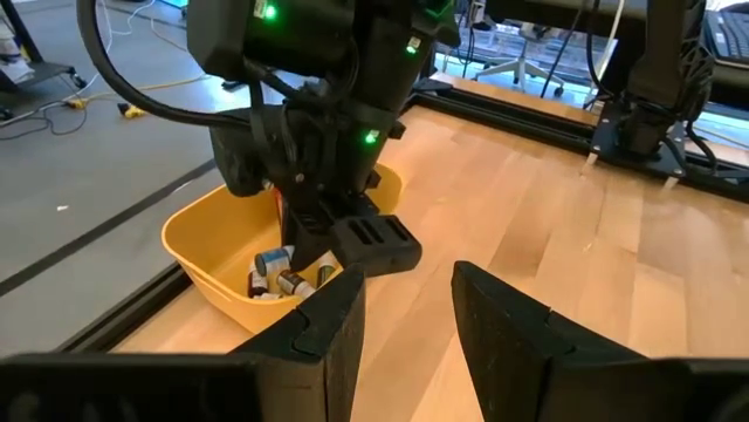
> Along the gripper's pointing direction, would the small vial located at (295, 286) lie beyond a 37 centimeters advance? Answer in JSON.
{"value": false}
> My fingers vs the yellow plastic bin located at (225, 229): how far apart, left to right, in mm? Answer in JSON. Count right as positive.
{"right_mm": -164}
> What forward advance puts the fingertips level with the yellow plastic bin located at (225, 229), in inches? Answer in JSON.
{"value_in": 10.0}
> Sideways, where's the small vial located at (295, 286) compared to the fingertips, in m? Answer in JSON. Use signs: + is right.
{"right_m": -0.080}
